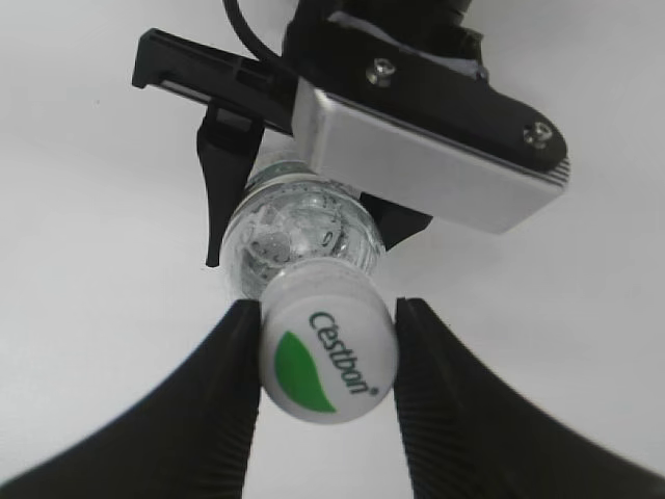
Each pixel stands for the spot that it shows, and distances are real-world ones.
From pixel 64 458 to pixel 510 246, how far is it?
0.27m

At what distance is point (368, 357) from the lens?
0.11m

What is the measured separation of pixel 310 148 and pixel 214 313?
0.20 m

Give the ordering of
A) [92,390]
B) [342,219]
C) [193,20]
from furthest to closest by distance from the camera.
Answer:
[92,390], [193,20], [342,219]

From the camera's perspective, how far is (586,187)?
292 millimetres

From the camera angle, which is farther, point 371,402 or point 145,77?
point 145,77

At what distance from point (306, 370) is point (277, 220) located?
2.93 inches

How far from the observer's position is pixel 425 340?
9.5 cm

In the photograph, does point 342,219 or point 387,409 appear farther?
point 387,409

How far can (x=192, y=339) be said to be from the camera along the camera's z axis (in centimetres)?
31.1

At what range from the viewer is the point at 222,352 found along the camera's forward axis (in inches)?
3.62

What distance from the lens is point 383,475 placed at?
0.34m

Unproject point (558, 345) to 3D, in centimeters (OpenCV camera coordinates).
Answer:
(13.7, 7.1, 31.5)

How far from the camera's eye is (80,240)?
0.974 ft

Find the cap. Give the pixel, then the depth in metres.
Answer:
(327,352), 0.105 metres

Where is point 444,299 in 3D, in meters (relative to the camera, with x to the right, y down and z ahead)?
(0.066, 0.042, 0.308)

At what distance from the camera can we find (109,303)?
1.006ft

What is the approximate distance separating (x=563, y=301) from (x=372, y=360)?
0.24m
